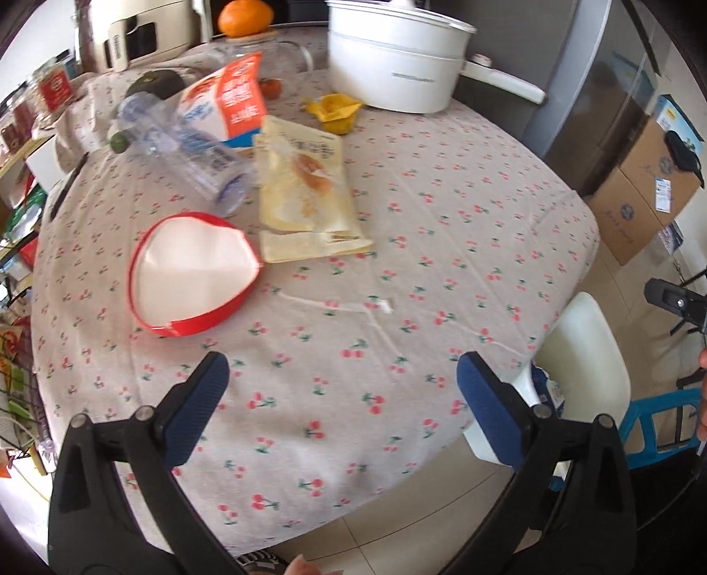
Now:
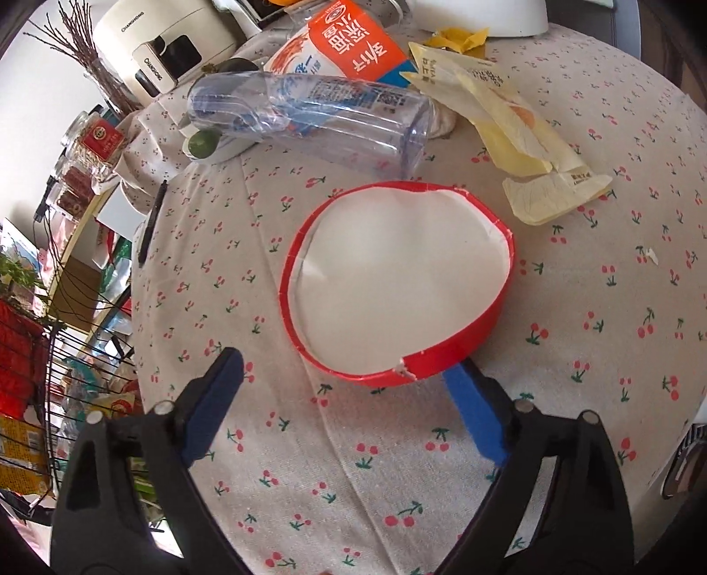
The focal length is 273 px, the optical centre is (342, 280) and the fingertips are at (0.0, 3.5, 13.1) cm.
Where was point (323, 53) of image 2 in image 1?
[217, 102]
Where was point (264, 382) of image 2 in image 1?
[109, 321]
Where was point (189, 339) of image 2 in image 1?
[73, 286]
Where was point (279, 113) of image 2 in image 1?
[175, 138]
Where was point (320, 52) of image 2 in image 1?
[216, 101]
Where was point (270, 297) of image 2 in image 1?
[126, 270]
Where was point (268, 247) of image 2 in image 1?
[134, 236]
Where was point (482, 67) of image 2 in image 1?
[322, 141]
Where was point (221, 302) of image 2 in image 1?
[98, 265]
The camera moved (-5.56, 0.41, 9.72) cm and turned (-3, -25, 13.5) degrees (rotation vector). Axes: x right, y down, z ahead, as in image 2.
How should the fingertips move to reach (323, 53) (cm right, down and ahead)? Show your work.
Same point in image 1: (217, 102)
Lens distortion: too large to triangulate
Estimated depth ~ 16.3 cm
Right of the camera ~ -1.6 cm
Down from the camera ~ -18.3 cm
From the fingertips = (right, down, depth) - fingertips = (-1.6, -18.3, 16.3) - (0.0, 3.5, 13.1) = (-1.6, -21.8, 3.2) cm
Between the fingers? no
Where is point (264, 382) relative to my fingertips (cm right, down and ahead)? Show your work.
Same point in image 1: (109, 321)
Lens distortion: too large to triangulate
Estimated depth ~ 13.8 cm
Right of the camera ~ -4.3 cm
Down from the camera ~ 5.6 cm
From the fingertips = (right, down, depth) - fingertips = (-4.3, 5.6, 13.8) - (0.0, 3.5, 13.1) = (-4.3, 2.1, 0.7) cm
Between the fingers? no
